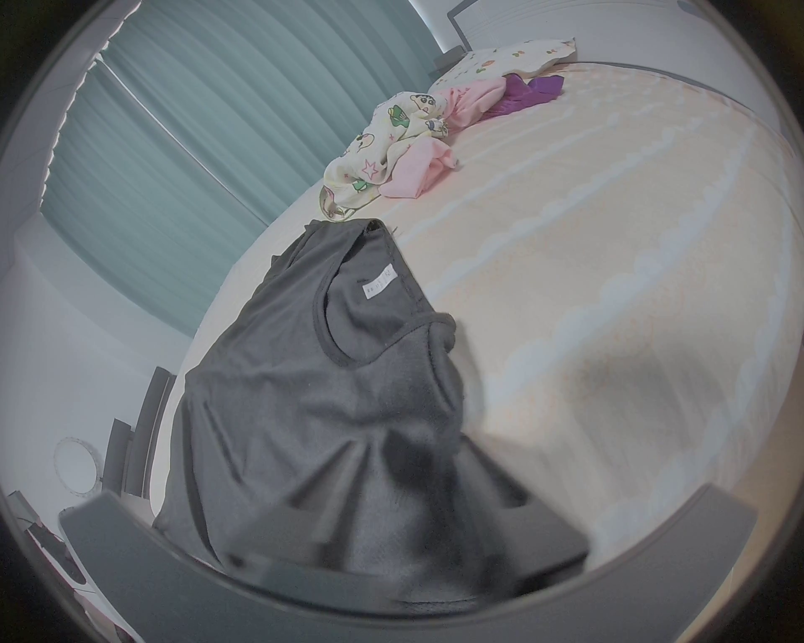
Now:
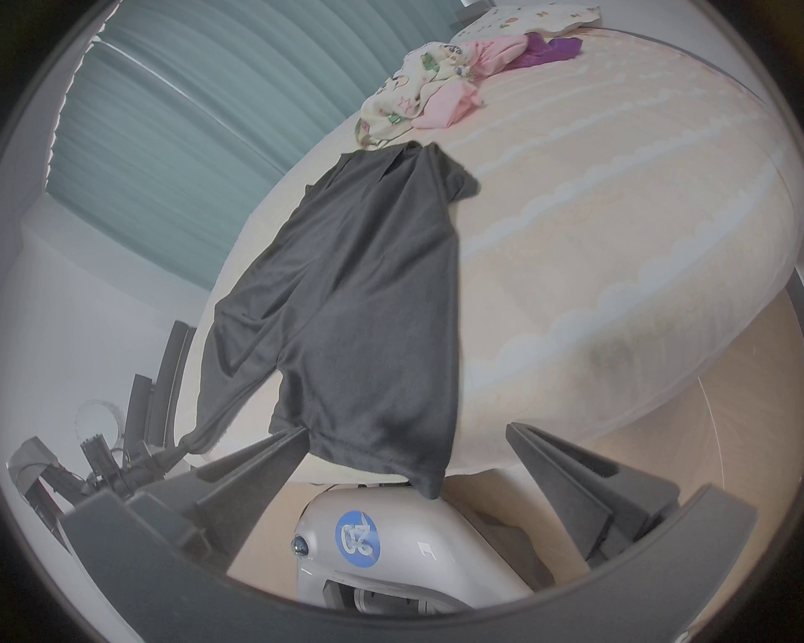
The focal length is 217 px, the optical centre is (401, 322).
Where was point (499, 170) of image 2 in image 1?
[477, 276]
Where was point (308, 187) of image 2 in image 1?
[274, 258]
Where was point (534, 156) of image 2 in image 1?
[524, 252]
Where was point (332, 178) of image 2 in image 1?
[294, 255]
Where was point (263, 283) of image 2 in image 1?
[224, 371]
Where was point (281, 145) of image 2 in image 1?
[265, 196]
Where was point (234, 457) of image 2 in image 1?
on the gripper
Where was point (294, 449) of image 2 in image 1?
on the gripper
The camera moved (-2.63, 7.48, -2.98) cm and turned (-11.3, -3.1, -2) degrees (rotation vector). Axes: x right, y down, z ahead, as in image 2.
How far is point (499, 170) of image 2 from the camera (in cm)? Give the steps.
In image 1: (477, 276)
Lens distortion: too large to triangulate
Depth by eye ≈ 14.9 cm
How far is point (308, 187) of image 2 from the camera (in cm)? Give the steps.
In image 1: (274, 258)
Lens distortion: too large to triangulate
Depth by eye ≈ 37.9 cm
